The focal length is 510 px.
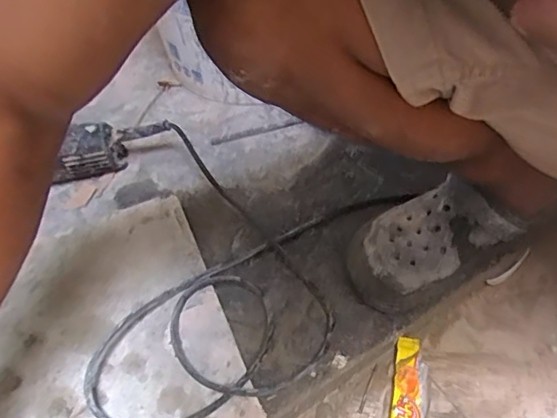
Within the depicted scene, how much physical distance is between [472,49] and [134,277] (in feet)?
1.328

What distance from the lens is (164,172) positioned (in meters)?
0.673

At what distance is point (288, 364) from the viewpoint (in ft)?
1.551

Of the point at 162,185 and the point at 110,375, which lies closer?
the point at 110,375

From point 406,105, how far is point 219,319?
28.9 centimetres

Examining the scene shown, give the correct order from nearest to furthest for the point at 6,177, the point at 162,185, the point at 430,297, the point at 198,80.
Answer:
the point at 6,177
the point at 430,297
the point at 162,185
the point at 198,80

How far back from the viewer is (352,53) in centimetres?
26.5

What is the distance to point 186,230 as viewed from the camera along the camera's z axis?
23.10 inches

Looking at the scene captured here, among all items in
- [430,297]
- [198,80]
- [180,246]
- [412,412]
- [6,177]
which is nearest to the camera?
[6,177]

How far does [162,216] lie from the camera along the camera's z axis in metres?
0.597

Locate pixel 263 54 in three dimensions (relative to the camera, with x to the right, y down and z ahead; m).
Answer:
(-0.006, -0.077, 0.273)

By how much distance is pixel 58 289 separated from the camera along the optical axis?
1.796ft

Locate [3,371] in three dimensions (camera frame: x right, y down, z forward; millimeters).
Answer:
(-250, 151, 491)

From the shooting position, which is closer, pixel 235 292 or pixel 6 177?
pixel 6 177

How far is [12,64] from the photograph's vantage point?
10.85 inches

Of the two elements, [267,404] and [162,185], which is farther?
[162,185]

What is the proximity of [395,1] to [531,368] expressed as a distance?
14.84 inches

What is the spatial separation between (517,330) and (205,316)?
0.312m

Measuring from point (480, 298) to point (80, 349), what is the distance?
0.398m

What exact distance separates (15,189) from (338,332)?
29.4 cm

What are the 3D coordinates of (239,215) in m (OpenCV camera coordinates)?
(-0.044, 0.009, 0.607)

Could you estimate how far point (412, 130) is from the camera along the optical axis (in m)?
0.313

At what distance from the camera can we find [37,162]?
327 mm
